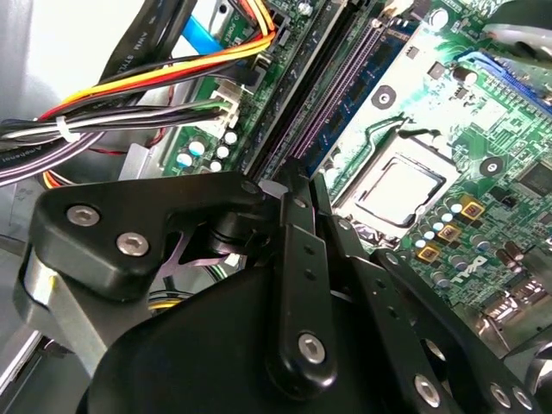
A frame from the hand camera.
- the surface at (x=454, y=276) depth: 22.8 cm
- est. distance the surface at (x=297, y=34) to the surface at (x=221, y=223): 9.5 cm
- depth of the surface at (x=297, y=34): 14.9 cm
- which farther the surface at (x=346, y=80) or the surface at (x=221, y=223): The surface at (x=346, y=80)
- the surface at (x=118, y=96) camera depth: 11.7 cm
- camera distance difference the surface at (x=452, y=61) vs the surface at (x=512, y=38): 3.7 cm
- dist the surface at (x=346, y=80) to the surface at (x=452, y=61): 4.9 cm
